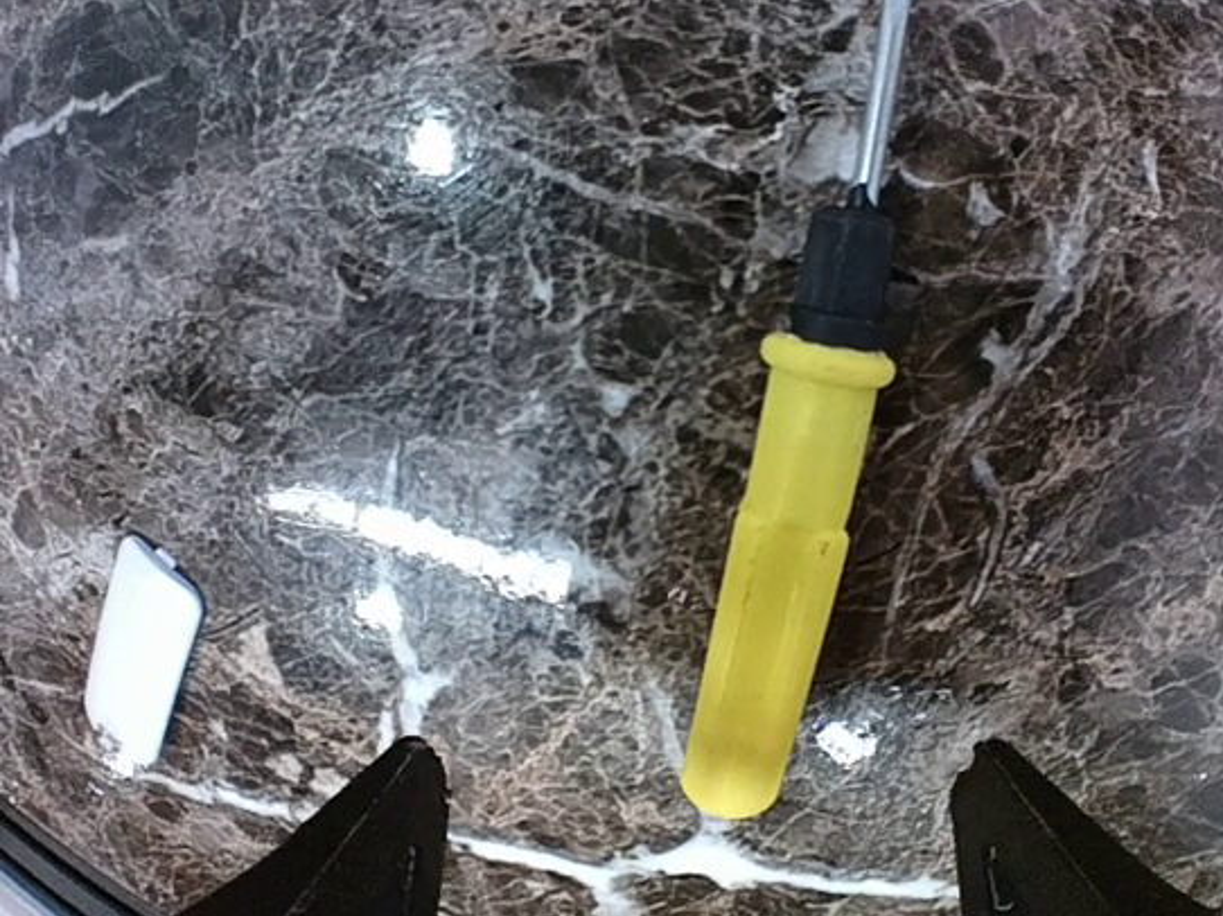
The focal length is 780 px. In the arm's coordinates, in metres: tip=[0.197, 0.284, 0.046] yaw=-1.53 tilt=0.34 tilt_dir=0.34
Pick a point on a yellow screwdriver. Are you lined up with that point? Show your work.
Yellow screwdriver: at (790, 571)
Where the gripper would land: (716, 719)
Offset right in the image ≈ 0.011 m
Offset up in the image ≈ 0.026 m
Image right, in the arm's axes = (cos(yaw), sin(yaw)) = (cos(-1.53), sin(-1.53)) = (0.041, -0.999)
Image up, in the arm's axes = (-sin(yaw), cos(yaw)) = (0.999, 0.041)
Move = offset right × image right + offset up × image up = 0.011 × (0.041, -0.999) + 0.026 × (0.999, 0.041) = (0.026, -0.010) m
Goal = tip + move = (0.197, 0.284) + (0.026, -0.010) = (0.223, 0.274) m
Distance to move = √(0.026² + (-0.010)²) = 0.028 m
Lined up (within 0.02 m)? 0.028 ≥ 0.02, so no
